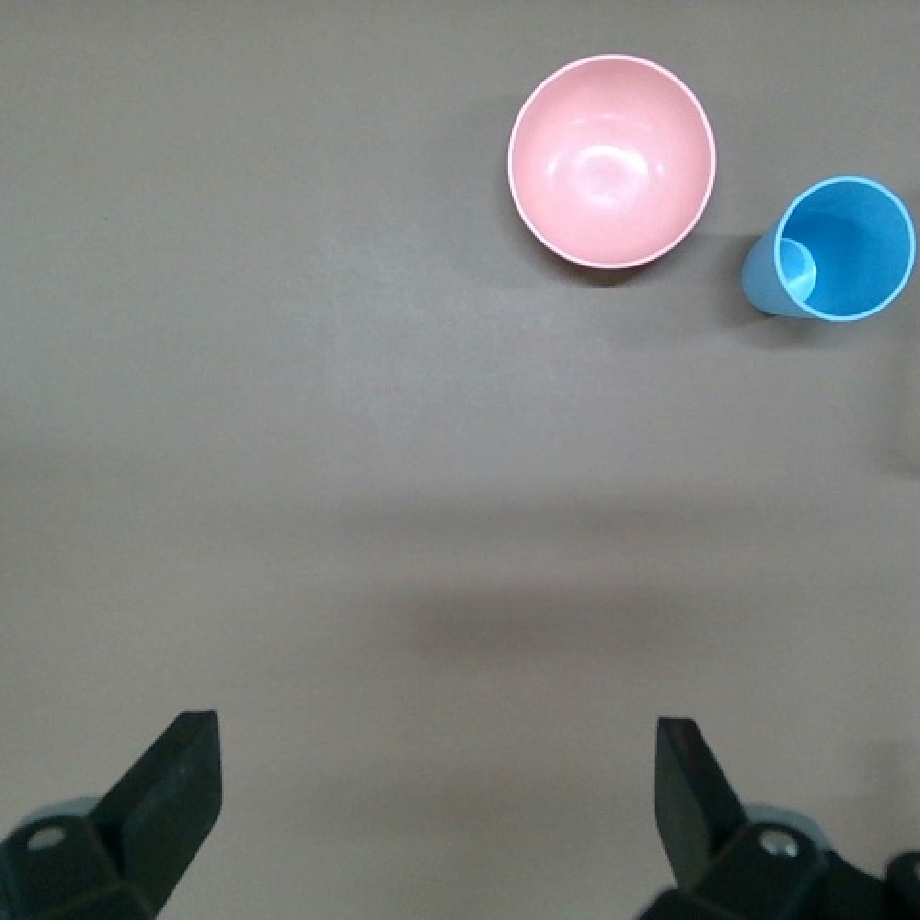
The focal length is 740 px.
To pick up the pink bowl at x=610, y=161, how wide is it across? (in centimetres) 13.3 cm
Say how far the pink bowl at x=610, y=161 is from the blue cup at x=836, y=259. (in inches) 6.7 in
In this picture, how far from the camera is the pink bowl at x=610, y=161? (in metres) 0.521 m
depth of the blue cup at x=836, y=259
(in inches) 20.1 in
